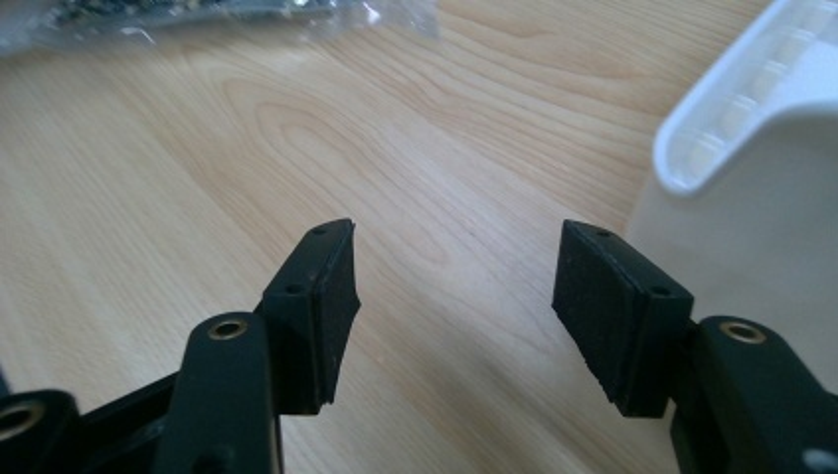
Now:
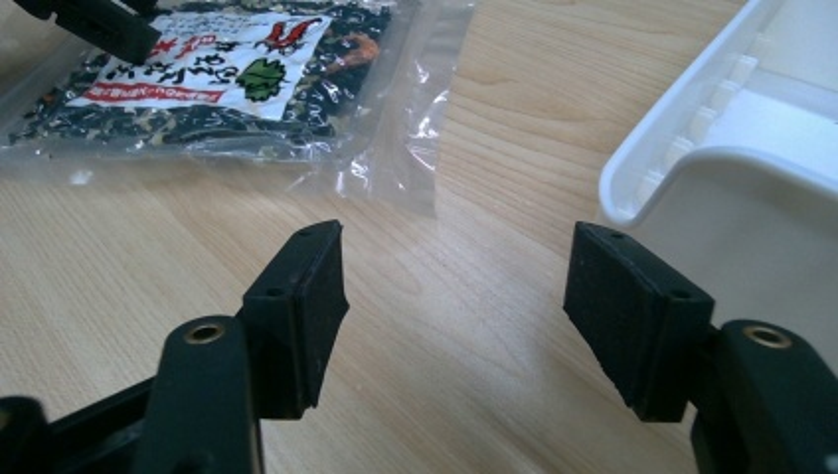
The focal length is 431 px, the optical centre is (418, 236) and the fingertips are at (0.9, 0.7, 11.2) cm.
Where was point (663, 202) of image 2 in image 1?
[737, 167]
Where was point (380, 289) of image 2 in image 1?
[403, 257]
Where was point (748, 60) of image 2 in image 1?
[827, 5]
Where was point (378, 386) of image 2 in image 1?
[400, 359]
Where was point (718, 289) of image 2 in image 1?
[776, 269]
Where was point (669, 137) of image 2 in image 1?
[729, 95]
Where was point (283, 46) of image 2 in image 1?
out of view
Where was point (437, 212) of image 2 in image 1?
[465, 176]
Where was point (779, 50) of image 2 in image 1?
out of view
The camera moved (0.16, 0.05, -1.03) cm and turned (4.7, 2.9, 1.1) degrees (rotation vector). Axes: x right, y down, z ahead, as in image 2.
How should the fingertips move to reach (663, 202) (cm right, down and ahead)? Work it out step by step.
In image 1: (737, 167)
Lens distortion: small
Without the rotation = (737, 167) rotated by (-4.7, -2.9, -1.1) degrees = (701, 199)
Shift in x = 701 - 663 = 38 px
Pixels from centre = 701 - 418 = 283 px
Depth = (focal length * move right - pixels from centre * move ahead) / shift = (431 * 0.16 - 283 * (-1.03)) / 38 = (68.96 - (-291.49)) / 38 = 360.45 / 38 = 9.5 cm
Right of the camera = (x - centre x) * depth / focal length = (663 - 418) * 9.5 / 431 = 5.4 cm
Down from the camera = (y - centre y) * depth / focal length = (202 - 236) * 9.5 / 431 = -0.7 cm
Offset = (right, down, depth) - fingertips = (5.4, -0.7, 9.5) - (0.9, 0.7, 11.2) = (4.5, -1.4, -1.7) cm
Would closing now pinch that exact spot? no
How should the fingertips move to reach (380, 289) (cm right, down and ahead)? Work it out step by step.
In image 1: (403, 257)
Lens distortion: small
Without the rotation = (403, 257) rotated by (-4.7, -2.9, -1.1) degrees = (382, 293)
Shift in y = 293 - 289 = 4 px, too small to triangulate
Estimated depth ~ 16.6 cm
Right of the camera = (x - centre x) * depth / focal length = (380 - 418) * 16.6 / 431 = -1.5 cm
Down from the camera = (y - centre y) * depth / focal length = (289 - 236) * 16.6 / 431 = 2.0 cm
Offset = (right, down, depth) - fingertips = (-1.5, 2.0, 16.6) - (0.9, 0.7, 11.2) = (-2.4, 1.3, 5.4) cm
Would closing now pinch that exact spot? no
